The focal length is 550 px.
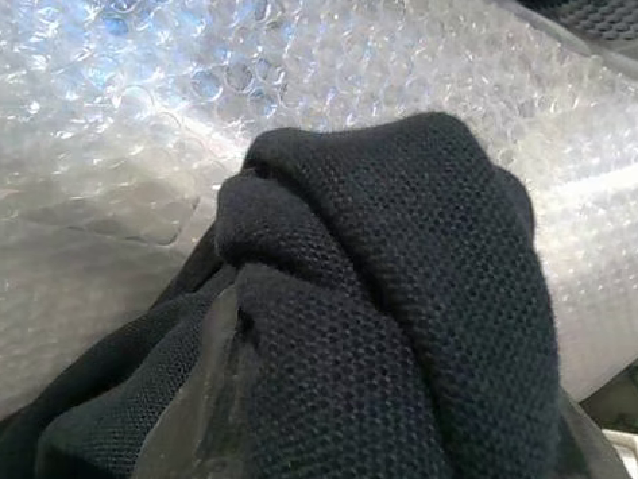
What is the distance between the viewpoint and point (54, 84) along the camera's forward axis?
139 mm

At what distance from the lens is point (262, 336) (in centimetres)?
6.0

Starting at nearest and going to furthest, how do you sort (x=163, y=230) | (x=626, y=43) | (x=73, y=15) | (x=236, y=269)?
(x=236, y=269) < (x=73, y=15) < (x=163, y=230) < (x=626, y=43)

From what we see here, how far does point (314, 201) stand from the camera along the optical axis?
6.7 cm

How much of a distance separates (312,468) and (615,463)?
0.130 ft

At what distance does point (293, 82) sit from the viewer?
6.50 inches

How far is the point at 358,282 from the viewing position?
6.1 centimetres

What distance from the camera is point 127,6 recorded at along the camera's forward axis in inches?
5.49

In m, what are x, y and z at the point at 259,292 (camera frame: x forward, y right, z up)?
(0.065, -0.007, -0.006)

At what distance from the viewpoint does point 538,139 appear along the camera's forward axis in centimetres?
21.4

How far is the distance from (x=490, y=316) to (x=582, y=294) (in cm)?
23.2

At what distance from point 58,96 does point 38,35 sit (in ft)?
0.048

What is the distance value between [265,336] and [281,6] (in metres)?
0.121

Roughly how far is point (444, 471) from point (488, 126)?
16.7 centimetres

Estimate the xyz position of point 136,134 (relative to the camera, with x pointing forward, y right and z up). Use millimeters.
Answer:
(153, -51, 29)

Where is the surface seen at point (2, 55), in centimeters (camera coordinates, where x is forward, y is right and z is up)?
(13.2, -7.6, 4.4)

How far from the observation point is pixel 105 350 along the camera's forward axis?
0.130 m

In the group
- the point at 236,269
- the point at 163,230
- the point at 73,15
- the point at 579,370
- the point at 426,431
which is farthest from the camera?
the point at 579,370

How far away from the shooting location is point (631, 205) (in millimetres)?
247

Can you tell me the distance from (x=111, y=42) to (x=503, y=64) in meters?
0.128

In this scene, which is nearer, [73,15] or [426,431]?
[426,431]

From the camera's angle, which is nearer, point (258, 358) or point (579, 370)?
point (258, 358)

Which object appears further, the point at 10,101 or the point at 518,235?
the point at 10,101
